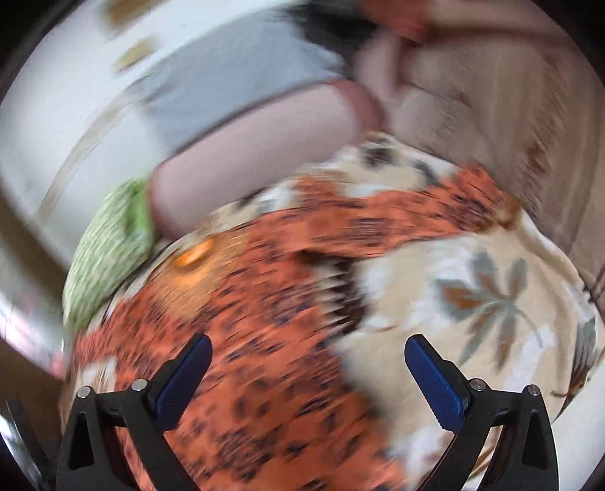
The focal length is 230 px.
Between the spot at pixel 329,403 and the spot at pixel 418,206, the greater distance from the camera belongs to the spot at pixel 418,206.
Between the spot at pixel 354,163 and the spot at pixel 406,292, the greater distance from the camera belongs to the spot at pixel 354,163.
Between the spot at pixel 264,241 and the spot at pixel 321,115, the greater distance from the camera belongs to the spot at pixel 321,115.
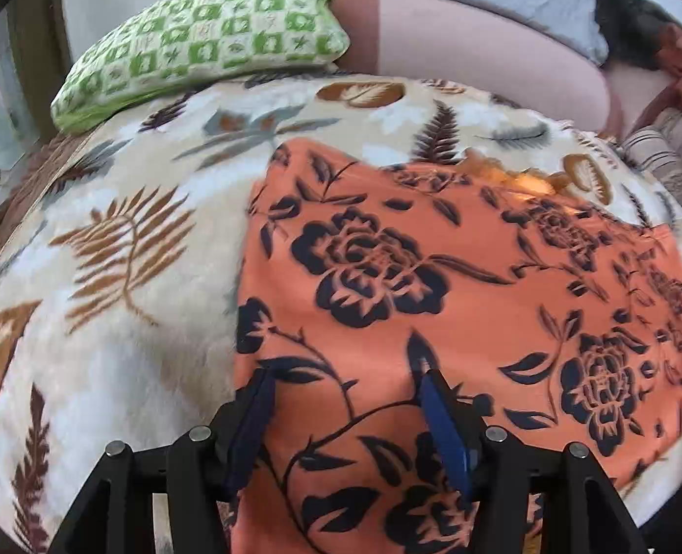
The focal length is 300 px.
Between the spot at pixel 387,82 and the spot at pixel 196,377, the greater distance from the camera belongs to the spot at pixel 387,82.
Between the spot at pixel 537,228 and the spot at pixel 544,179, the greater distance from the camera belongs to the spot at pixel 544,179.
Between the spot at pixel 448,173 and the spot at pixel 465,86, the greater distance from the camera belongs to the spot at pixel 465,86.
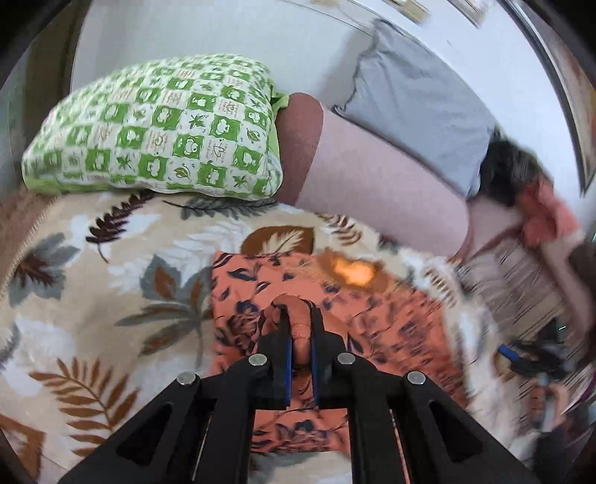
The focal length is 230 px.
Between the spot at pixel 142,336 and the spot at pixel 155,281, the greater distance from the camera belongs to the spot at pixel 155,281.
Between the spot at pixel 453,156 and the spot at pixel 190,84, the greater distance from the camera belongs to the spot at pixel 453,156.
Between the spot at pixel 254,174 and the spot at pixel 421,201, the greater distance from the camera belongs to the spot at pixel 421,201.
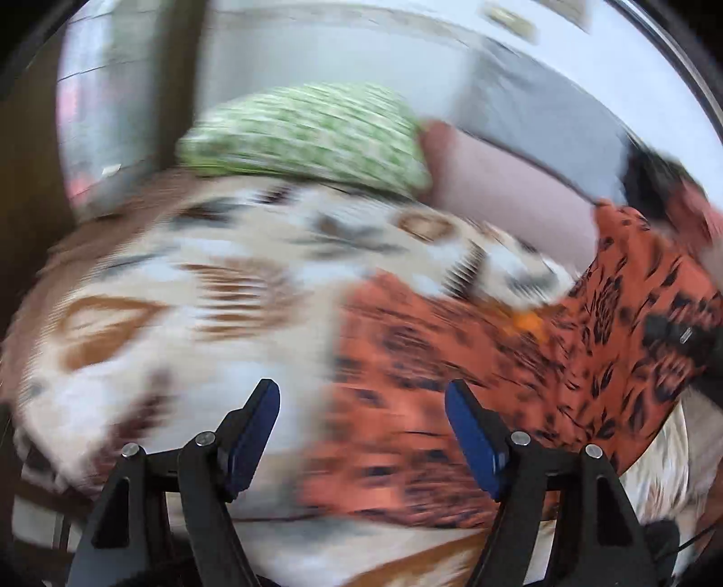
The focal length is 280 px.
Between the spot at pixel 487,430 and the spot at pixel 292,322, the greater distance from the camera belongs to the spot at pixel 292,322.
Between the spot at pixel 307,504 and the spot at pixel 495,453, the greater distance from the camera belongs to the spot at pixel 307,504.
Between the spot at pixel 440,475 and the spot at pixel 211,183, the greater distance from the camera belongs to the spot at pixel 211,183.
